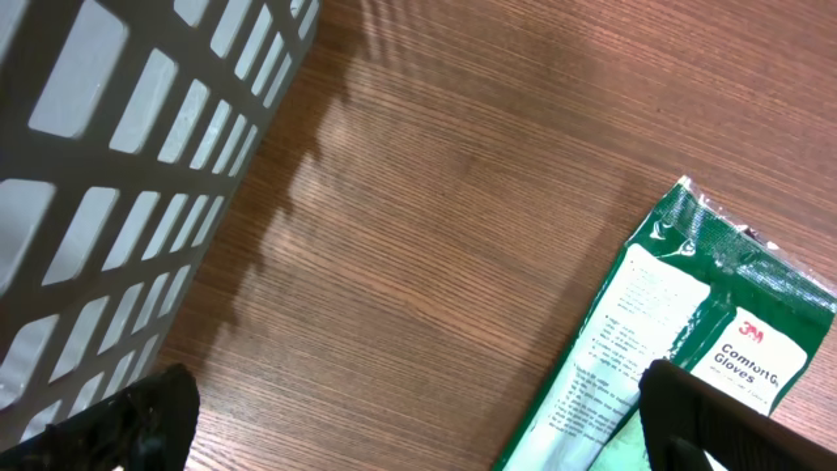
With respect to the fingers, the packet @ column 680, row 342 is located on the right.
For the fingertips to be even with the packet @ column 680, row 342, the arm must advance twelve centimetres.
